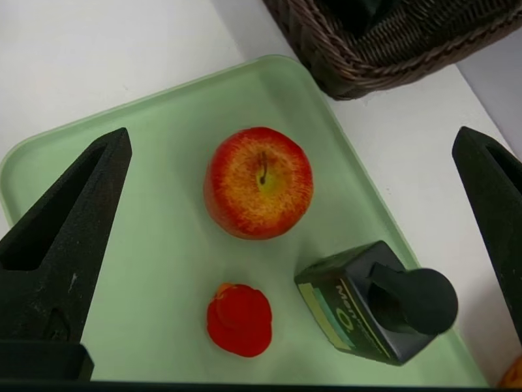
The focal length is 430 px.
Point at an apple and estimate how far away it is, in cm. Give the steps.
Location: (258, 178)
Edge pixels: (232, 234), (284, 135)
Size in the image = sqrt((284 - 232)**2 + (234 - 135)**2) = 112 px
Physical size ~ 7.6 cm
Distance = focal length * physical size / size in the image = 430 * 7.6 / 112 = 29.2 cm
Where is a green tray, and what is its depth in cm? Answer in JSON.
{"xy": [173, 257], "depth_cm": 31.6}
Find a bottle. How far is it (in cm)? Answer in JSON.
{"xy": [382, 306], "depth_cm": 21.8}
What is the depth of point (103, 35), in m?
0.368
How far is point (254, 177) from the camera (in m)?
0.281
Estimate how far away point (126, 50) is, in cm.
36.8
